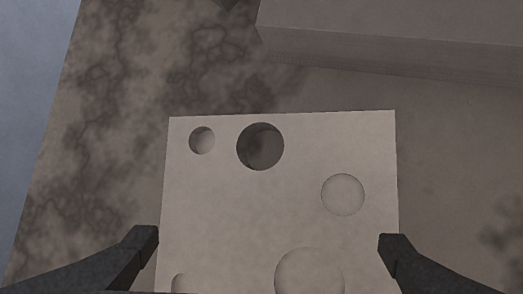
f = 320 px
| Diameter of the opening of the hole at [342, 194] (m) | 0.024 |
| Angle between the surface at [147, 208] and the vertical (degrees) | 90 |
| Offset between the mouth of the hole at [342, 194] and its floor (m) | 0.004 |
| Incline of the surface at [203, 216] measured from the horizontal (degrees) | 0 |
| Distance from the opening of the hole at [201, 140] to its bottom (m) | 0.011 |
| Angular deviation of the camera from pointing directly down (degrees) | 17 |
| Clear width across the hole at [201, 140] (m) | 0.018 |
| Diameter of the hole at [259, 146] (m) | 0.030 |
